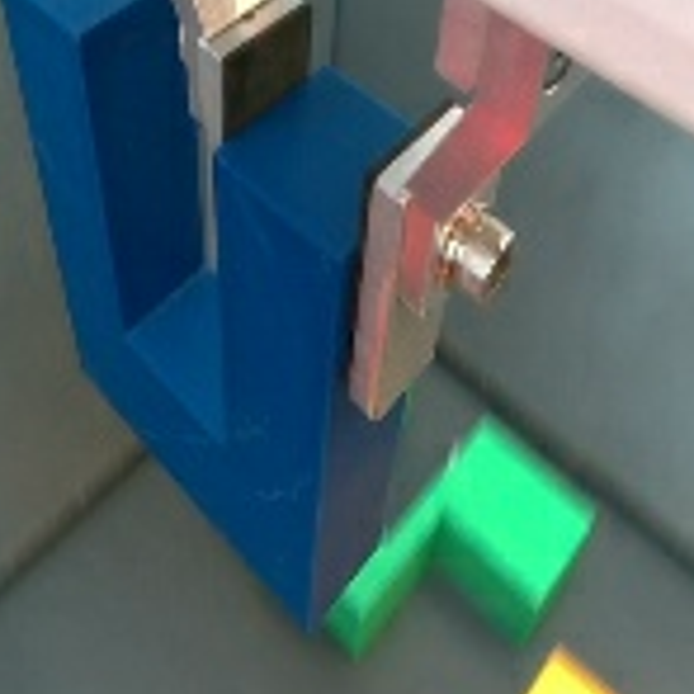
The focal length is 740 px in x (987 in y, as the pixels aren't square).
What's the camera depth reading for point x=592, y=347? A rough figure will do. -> 385 mm
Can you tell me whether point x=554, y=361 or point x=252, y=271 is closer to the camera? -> point x=252, y=271
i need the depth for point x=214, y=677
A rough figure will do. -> 312 mm
